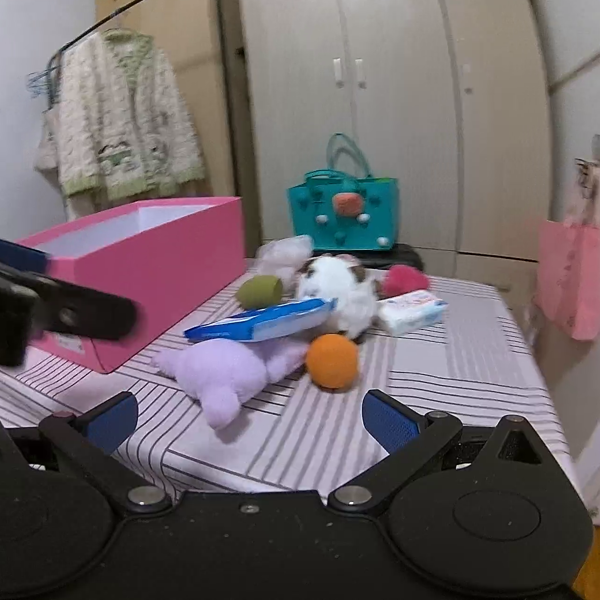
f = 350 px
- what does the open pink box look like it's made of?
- It looks like it's made of cardboard.
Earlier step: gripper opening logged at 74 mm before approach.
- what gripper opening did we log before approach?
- 74 mm
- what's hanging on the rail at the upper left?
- a knitted cardigan
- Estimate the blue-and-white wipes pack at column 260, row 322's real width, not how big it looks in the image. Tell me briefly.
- Somewhere near 23 mm.
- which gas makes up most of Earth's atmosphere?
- nitrogen
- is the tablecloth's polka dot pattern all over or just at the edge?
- no polka dots, it's striped
